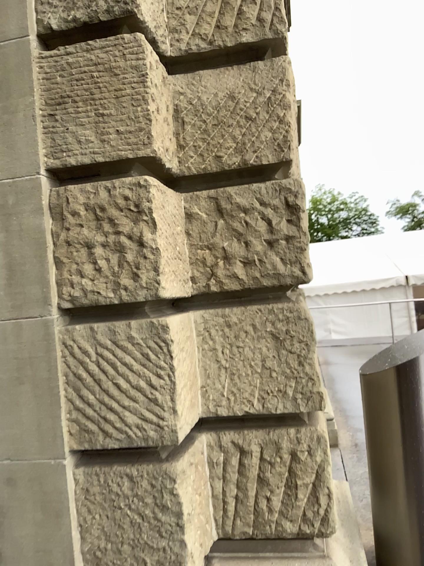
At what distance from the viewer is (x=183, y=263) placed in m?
1.94

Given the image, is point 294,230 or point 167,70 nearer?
point 294,230

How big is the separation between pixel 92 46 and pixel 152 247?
2.51 ft

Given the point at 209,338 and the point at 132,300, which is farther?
the point at 209,338

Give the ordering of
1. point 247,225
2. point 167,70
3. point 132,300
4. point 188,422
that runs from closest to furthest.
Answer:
1. point 132,300
2. point 188,422
3. point 247,225
4. point 167,70

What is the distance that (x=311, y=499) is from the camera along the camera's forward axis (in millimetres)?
1886

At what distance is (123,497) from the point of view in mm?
1675

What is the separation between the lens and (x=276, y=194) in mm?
1938

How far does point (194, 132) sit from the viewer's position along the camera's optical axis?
78.1 inches

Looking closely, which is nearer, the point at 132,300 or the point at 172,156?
the point at 132,300

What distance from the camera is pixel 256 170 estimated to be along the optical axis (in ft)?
6.59

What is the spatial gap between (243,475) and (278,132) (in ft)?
4.61

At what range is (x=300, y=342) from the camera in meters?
1.91

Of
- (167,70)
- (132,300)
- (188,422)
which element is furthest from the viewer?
(167,70)

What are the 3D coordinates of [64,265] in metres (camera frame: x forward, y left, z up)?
(1.71, 0.54, 0.06)

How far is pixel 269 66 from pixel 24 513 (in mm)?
1970

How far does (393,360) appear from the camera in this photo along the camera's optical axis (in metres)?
2.13

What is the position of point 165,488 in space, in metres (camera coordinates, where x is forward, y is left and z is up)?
(1.64, 0.16, -0.72)

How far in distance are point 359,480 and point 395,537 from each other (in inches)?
62.3

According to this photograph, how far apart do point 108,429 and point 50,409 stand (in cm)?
22

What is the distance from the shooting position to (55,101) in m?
1.73

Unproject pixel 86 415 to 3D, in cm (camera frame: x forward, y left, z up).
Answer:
(169, 45, -48)

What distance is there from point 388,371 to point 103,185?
145 centimetres
